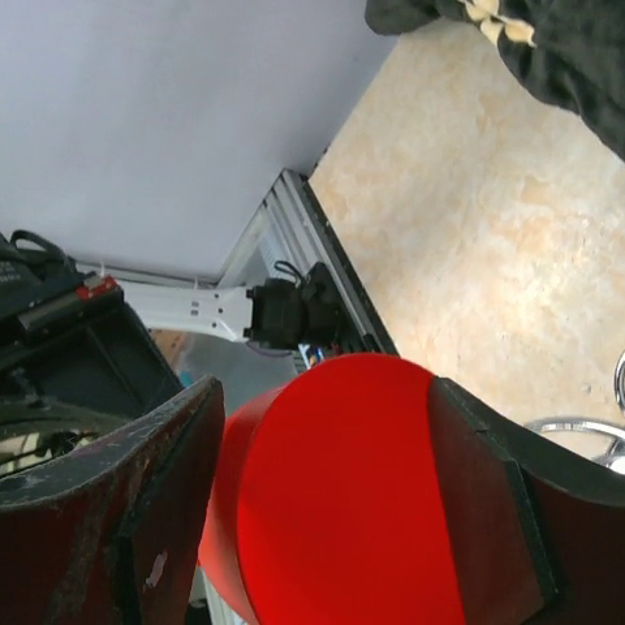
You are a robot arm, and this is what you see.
**Question:** Please say distance from gripper finger tip until the bowl at (341,509).
A) 131 mm
B) 37 mm
C) 246 mm
D) 70 mm
**Answer:** B

